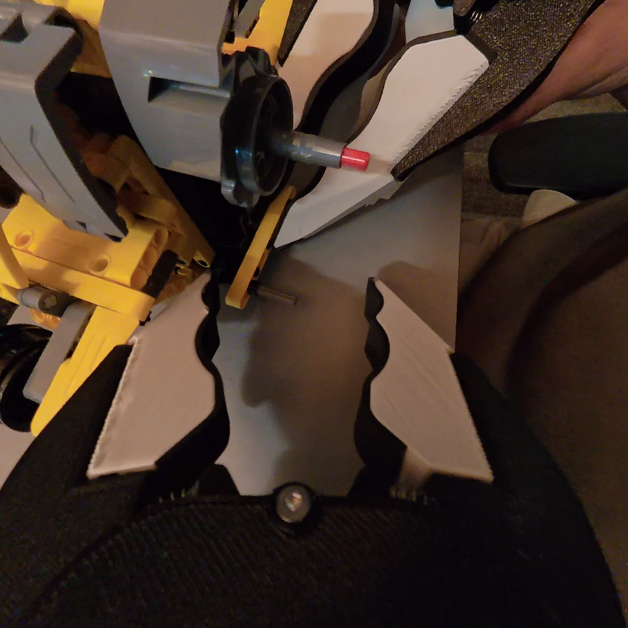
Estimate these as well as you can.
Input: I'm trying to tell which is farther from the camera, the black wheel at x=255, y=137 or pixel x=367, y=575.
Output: the black wheel at x=255, y=137
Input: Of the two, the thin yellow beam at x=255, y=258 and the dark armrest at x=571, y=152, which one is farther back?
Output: the dark armrest
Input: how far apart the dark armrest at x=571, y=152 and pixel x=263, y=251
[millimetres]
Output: 319mm
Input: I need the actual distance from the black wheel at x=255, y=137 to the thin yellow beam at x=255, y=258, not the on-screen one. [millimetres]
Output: 68mm
